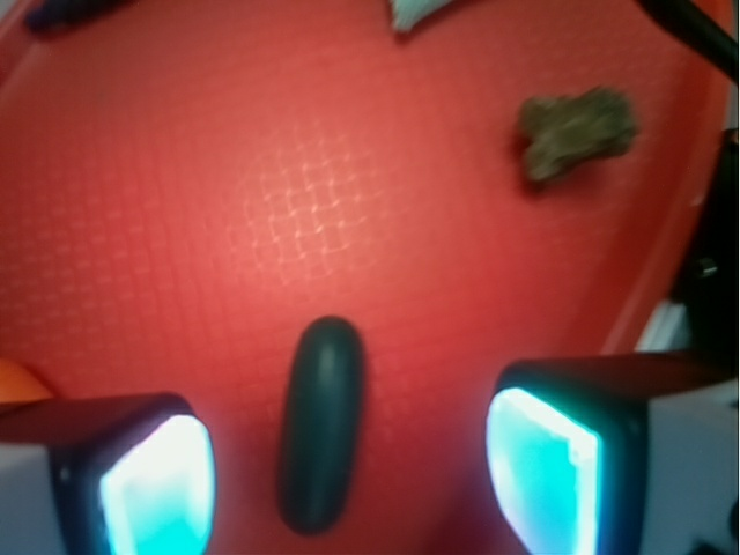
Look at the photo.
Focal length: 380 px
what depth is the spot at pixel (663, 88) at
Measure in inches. about 5.6 inches
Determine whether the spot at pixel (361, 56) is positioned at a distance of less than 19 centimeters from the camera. yes
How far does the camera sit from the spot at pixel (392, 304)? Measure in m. about 0.136 meters
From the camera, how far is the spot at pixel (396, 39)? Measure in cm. about 14.6 centimeters
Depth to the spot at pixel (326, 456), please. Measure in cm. about 11.3 centimeters
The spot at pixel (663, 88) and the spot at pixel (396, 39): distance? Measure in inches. about 4.4 inches
